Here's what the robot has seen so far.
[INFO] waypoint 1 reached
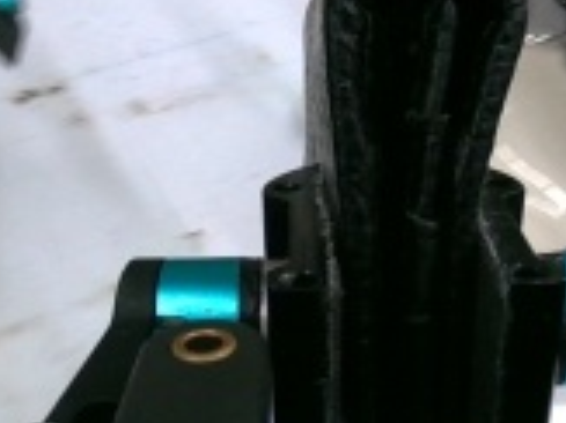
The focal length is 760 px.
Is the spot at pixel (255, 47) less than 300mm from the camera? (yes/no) no
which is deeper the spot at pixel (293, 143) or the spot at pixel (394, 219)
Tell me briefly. The spot at pixel (293, 143) lies farther out.
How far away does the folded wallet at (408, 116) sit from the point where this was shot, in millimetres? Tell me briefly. About 91mm from the camera.
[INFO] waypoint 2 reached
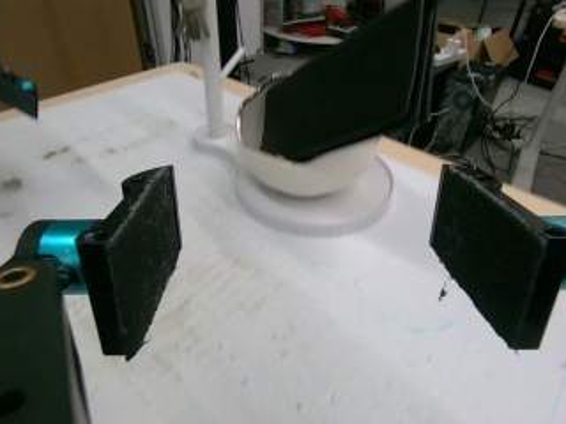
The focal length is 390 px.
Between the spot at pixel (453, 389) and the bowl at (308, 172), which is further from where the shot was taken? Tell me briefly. The bowl at (308, 172) is more distant.
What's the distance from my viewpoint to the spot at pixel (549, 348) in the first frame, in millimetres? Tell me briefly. Around 83mm.
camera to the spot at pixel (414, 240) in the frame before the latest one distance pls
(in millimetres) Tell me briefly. 91mm, roughly.
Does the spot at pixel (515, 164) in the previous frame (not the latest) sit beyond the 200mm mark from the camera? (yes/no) yes
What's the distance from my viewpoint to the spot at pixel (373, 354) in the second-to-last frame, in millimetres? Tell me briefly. About 92mm from the camera.
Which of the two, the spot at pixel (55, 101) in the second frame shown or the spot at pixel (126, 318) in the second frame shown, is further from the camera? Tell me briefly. Probably the spot at pixel (55, 101) in the second frame shown.
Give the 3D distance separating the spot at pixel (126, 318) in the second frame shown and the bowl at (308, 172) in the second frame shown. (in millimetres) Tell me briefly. I'd say 261mm.
